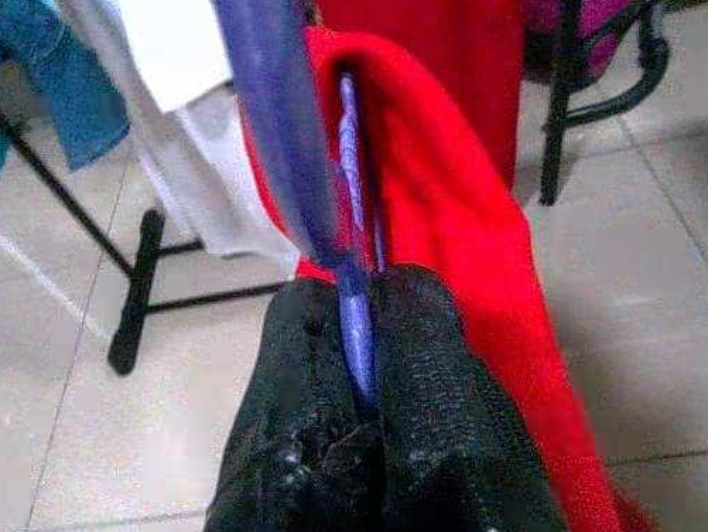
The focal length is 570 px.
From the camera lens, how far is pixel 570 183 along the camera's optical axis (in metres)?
1.11

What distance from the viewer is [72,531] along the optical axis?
85.1 centimetres

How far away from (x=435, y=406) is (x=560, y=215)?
1.07 meters

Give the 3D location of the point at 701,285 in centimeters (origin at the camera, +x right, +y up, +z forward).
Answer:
(55.2, -2.9, 94.3)

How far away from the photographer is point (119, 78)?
0.68 m

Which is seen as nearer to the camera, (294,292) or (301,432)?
(301,432)

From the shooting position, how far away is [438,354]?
6.9 cm

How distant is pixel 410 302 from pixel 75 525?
967 mm

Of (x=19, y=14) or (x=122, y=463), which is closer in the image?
(x=19, y=14)

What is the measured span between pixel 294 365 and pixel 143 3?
576 millimetres

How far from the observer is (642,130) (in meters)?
1.15

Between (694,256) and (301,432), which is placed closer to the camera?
(301,432)

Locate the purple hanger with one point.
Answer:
[281, 125]

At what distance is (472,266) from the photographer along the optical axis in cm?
13.5

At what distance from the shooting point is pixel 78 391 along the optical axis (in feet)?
3.24

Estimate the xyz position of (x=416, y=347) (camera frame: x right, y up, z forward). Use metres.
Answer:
(0.007, -0.010, 0.070)

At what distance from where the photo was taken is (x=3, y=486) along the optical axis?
36.03 inches

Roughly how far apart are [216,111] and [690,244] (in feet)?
2.63
